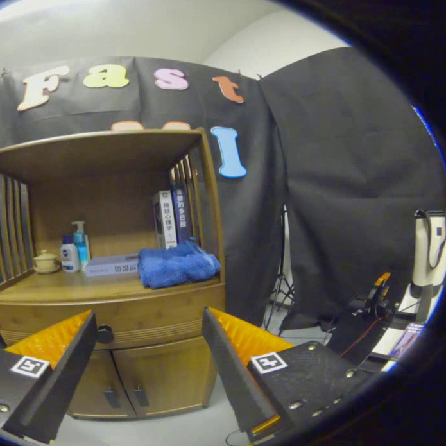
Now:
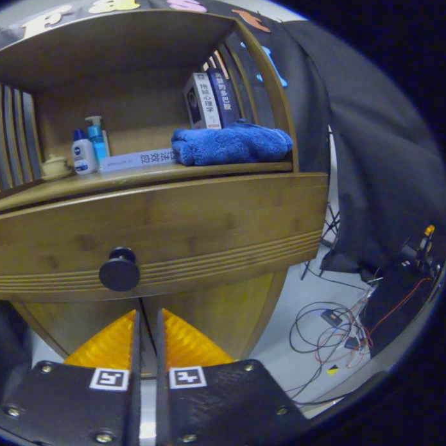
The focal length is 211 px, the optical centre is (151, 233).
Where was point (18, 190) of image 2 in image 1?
[18, 280]
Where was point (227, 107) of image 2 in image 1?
[182, 224]
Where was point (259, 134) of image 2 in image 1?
[194, 264]
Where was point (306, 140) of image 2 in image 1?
[257, 229]
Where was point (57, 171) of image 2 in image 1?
[48, 267]
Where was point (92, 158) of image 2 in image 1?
[77, 261]
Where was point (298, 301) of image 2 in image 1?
hidden
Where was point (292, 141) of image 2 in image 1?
[220, 264]
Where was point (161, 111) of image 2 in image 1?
[132, 217]
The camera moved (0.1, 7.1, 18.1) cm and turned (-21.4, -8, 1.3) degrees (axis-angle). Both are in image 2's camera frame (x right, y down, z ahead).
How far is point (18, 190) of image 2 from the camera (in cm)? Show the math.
Match in image 1: (18, 280)
Lens distortion: too large to triangulate
Depth by eye ≈ 43.1 cm
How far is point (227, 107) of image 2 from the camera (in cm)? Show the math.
Match in image 1: (182, 224)
Lens distortion: too large to triangulate
Depth by eye ≈ 37.4 cm
